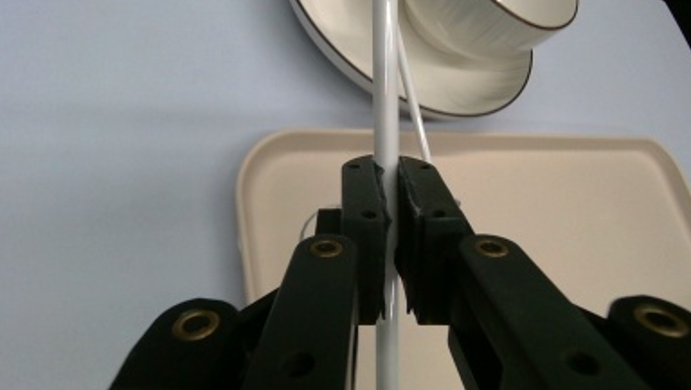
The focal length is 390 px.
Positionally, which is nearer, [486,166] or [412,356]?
[412,356]

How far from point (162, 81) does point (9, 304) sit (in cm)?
10.7

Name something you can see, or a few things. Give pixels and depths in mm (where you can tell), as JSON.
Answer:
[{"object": "plate", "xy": [339, 44]}, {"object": "white chopstick", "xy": [385, 83], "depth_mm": 114}]

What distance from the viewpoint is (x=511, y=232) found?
242mm

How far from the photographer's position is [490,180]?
24.8 centimetres

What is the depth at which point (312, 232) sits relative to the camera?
0.614ft

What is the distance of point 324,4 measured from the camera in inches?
9.22

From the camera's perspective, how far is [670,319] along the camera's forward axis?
0.055 meters

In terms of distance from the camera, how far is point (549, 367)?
4.5 centimetres

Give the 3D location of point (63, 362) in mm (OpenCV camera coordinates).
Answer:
(-98, 58, 139)

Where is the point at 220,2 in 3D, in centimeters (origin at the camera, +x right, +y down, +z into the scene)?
(-6.8, -10.5, 21.3)

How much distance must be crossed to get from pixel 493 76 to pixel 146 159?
0.722 ft

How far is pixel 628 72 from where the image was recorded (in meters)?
0.382

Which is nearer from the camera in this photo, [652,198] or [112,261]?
[112,261]

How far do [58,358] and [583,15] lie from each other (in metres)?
0.480

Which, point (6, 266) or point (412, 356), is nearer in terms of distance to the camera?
point (6, 266)

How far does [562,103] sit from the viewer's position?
1.032 ft
